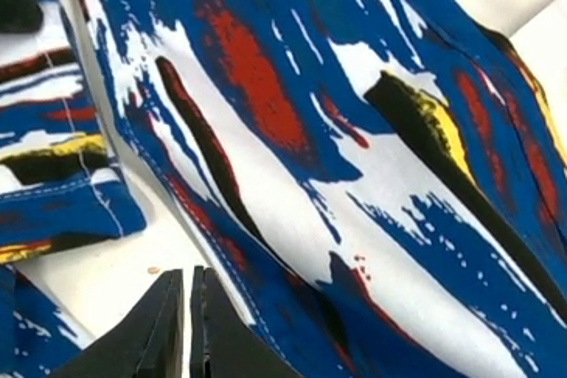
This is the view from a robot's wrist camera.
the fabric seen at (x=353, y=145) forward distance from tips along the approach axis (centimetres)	13.3
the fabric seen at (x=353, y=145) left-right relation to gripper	right
